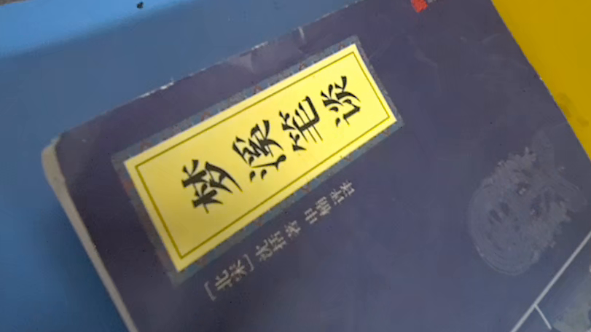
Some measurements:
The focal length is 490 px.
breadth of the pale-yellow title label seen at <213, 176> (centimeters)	3.0
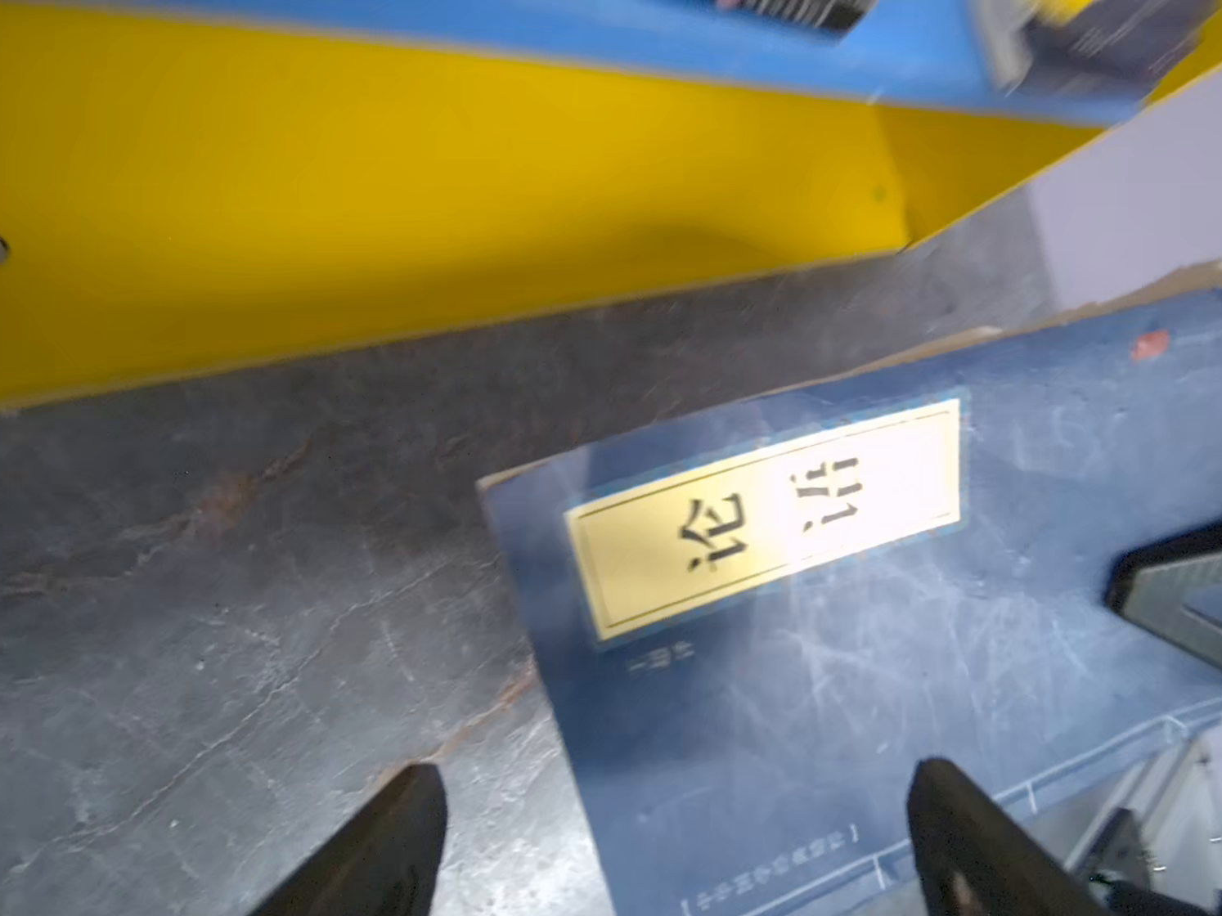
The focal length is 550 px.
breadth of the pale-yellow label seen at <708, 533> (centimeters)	2.7
